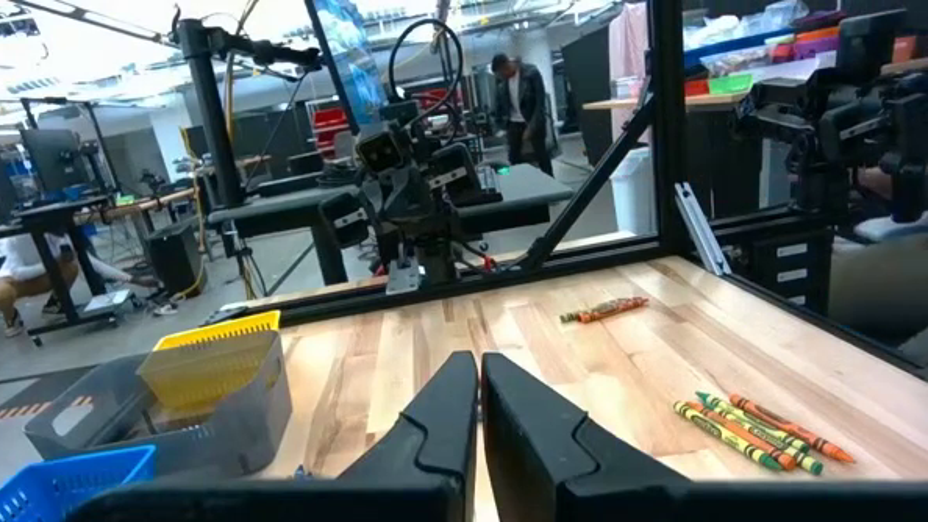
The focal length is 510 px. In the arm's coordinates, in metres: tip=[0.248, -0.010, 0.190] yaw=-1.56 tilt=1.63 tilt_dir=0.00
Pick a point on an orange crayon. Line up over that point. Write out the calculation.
Orange crayon: at (777, 454)
Going straight down, the gripper lands: below the image
Gap right in the image ≈ 0.188 m
Gap up in the image ≈ 0.192 m
Image right, in the arm's axes = (cos(yaw), sin(yaw)) = (cos(-1.56), sin(-1.56)) = (0.011, -1.000)
Image up, in the arm's axes = (-sin(yaw), cos(yaw)) = (1.000, 0.011)
Move = gap right * image right + gap up * image up = 0.188 * (0.011, -1.000) + 0.192 * (1.000, 0.011) = (0.194, -0.186) m
Goal = tip + move = (0.248, -0.010) + (0.194, -0.186) = (0.442, -0.196) m
Length of the move = sqrt(0.194^2 + (-0.186)^2) = 0.269 m
Lined up before moving (within 0.02 m)? 0.269 >= 0.02, so no
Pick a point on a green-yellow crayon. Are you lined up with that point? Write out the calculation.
Green-yellow crayon: at (714, 404)
Going straight down, the gripper lands: below the image
Gap right in the image ≈ 0.181 m
Gap up in the image ≈ 0.258 m
Image right, in the arm's axes = (cos(yaw), sin(yaw)) = (cos(-1.56), sin(-1.56)) = (0.011, -1.000)
Image up, in the arm's axes = (-sin(yaw), cos(yaw)) = (1.000, 0.011)
Move = gap right * image right + gap up * image up = 0.181 * (0.011, -1.000) + 0.258 * (1.000, 0.011) = (0.260, -0.178) m
Goal = tip + move = (0.248, -0.010) + (0.260, -0.178) = (0.508, -0.188) m
Length of the move = sqrt(0.260^2 + (-0.178)^2) = 0.315 m
Lined up (within 0.02 m)? 0.315 >= 0.02, so no
